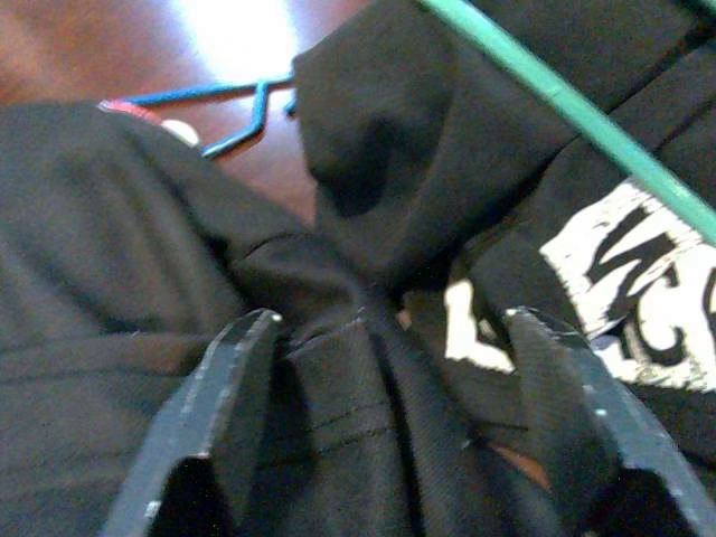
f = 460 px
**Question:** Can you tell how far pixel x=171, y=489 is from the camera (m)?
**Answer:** Approximately 0.063 m.

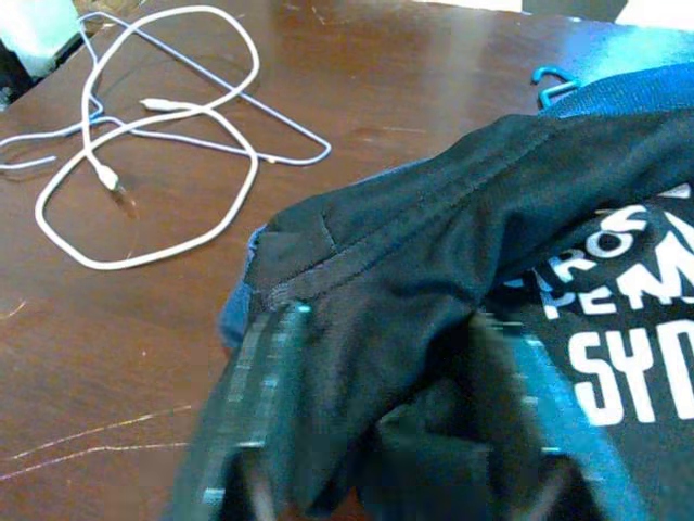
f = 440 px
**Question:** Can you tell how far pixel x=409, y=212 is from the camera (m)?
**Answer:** Approximately 0.114 m.

